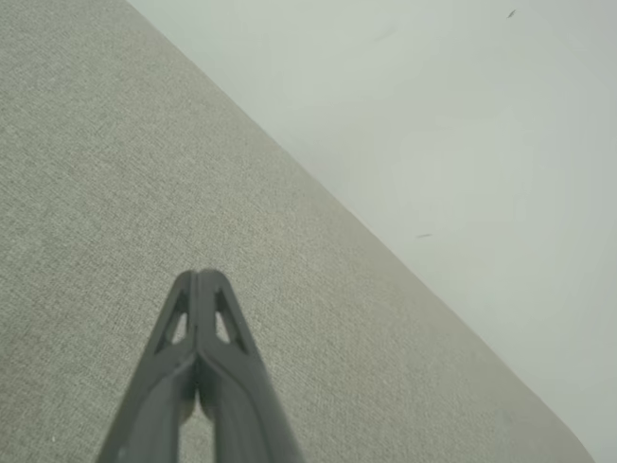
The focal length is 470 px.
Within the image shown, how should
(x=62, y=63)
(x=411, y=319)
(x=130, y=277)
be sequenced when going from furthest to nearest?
(x=411, y=319) → (x=62, y=63) → (x=130, y=277)

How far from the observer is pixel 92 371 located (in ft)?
0.532

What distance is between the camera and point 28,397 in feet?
0.461

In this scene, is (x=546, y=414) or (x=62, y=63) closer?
(x=62, y=63)

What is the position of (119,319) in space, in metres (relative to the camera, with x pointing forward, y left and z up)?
(0.182, 0.078, -0.038)

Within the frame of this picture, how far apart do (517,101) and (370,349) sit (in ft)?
1.389

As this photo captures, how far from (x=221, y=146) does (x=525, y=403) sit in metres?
0.462

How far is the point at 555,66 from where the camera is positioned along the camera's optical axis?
593 mm

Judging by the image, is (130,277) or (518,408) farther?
(518,408)

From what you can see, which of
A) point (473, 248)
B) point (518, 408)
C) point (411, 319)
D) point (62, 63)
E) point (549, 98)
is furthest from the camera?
point (473, 248)

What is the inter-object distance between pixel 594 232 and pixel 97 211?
0.695 metres

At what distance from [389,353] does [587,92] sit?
1.464 feet

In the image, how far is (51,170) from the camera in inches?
7.65

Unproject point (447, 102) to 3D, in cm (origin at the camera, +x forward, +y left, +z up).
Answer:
(61.3, -16.2, 15.6)

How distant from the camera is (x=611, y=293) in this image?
30.26 inches

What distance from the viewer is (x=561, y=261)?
740mm

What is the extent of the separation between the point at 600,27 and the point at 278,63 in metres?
0.345

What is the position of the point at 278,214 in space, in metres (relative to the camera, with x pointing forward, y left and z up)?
(0.337, 0.022, 0.012)

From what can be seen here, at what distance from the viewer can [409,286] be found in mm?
479

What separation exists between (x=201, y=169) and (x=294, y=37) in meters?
0.339

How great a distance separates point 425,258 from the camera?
2.426 feet

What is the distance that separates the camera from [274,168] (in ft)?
1.291

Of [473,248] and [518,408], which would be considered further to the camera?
[473,248]
